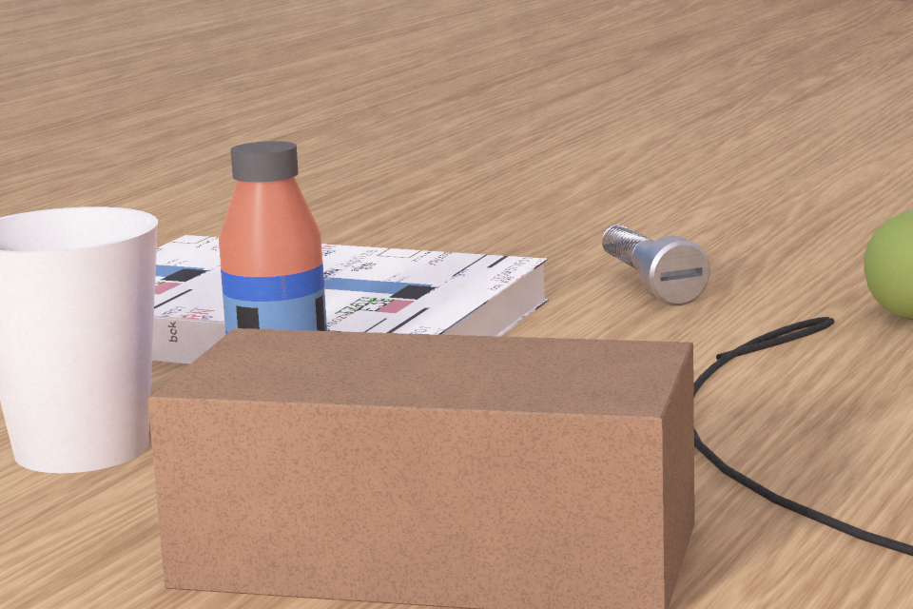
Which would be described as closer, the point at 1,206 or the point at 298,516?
the point at 298,516

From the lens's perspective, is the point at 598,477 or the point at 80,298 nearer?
the point at 598,477

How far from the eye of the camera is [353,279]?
105.2 centimetres

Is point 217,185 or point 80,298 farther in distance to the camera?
point 217,185

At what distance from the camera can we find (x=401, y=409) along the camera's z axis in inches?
26.44

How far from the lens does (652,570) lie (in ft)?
2.18

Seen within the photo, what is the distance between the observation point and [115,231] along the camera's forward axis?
88.0cm

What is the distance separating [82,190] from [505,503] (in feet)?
2.76

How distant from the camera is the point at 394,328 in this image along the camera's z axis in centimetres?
95.4

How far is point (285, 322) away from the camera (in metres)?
0.85

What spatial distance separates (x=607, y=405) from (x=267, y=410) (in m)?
0.12

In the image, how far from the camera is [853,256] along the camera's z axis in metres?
1.15

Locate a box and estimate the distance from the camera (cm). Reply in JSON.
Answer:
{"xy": [428, 469], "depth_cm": 67.5}

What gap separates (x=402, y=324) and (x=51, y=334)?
0.682 feet

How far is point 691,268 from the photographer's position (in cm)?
106.6

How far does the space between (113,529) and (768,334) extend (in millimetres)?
383

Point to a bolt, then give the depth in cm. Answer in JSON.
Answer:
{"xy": [661, 264], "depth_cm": 105.0}

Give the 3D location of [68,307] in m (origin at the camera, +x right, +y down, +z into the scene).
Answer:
(-0.168, 0.001, 0.813)

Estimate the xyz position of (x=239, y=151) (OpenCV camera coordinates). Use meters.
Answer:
(-0.098, -0.069, 0.845)
